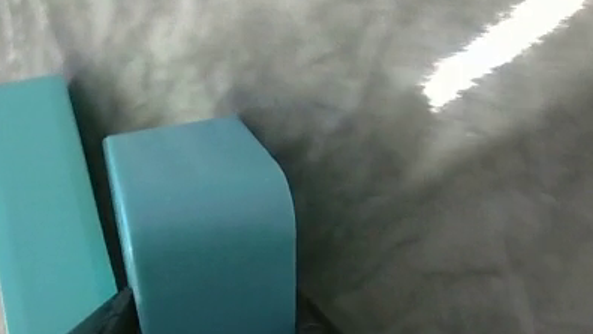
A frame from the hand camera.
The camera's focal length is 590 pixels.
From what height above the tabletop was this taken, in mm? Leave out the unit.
95

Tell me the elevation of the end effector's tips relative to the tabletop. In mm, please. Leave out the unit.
20

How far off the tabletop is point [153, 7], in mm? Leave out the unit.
0

